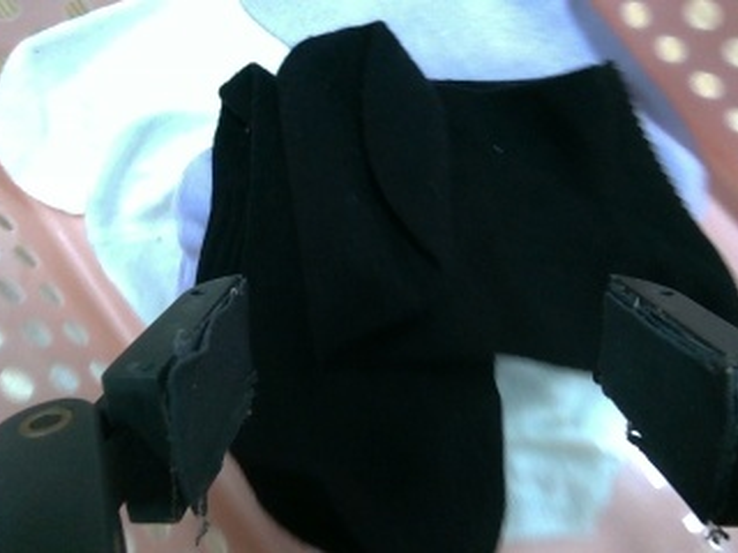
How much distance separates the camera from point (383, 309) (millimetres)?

137 millimetres.

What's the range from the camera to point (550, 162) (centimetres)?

16.3 centimetres.

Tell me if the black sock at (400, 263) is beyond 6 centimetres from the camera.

Yes.

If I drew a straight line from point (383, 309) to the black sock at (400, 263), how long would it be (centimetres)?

1.6 centimetres.

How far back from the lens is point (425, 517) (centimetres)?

14.2 centimetres.

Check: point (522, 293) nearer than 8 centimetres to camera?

No.

